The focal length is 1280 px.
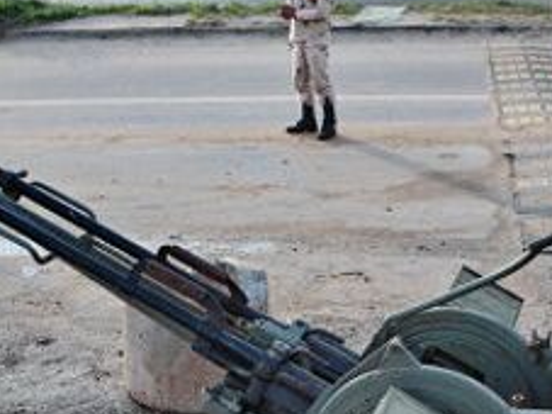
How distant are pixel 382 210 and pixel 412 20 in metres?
8.80

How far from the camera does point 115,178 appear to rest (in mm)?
10807

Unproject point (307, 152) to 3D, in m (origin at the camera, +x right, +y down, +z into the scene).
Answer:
(0.29, -0.48, 11.46)

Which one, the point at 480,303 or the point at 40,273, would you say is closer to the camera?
the point at 480,303

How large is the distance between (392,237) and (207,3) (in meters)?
11.7

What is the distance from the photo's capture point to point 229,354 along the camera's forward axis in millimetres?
4283

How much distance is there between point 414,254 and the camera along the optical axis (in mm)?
8620

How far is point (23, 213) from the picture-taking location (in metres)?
4.48

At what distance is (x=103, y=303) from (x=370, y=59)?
830cm

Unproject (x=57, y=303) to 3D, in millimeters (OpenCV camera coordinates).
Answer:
(-1337, 598, 8081)

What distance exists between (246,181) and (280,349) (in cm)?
643

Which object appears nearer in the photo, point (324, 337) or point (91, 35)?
point (324, 337)

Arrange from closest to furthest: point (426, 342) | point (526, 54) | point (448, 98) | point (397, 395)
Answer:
point (397, 395) → point (426, 342) → point (448, 98) → point (526, 54)

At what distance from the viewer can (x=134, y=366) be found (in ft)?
21.4

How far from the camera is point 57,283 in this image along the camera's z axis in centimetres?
842

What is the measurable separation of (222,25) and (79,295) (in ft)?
33.2

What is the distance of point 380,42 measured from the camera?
55.4ft

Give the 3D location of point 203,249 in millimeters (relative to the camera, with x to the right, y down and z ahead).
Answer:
(-497, 298, 8967)

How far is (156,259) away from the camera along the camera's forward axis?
4.58 m

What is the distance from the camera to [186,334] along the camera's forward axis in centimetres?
446

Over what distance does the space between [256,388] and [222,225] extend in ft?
17.7

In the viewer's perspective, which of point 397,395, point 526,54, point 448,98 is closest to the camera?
point 397,395

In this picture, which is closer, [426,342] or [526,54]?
[426,342]
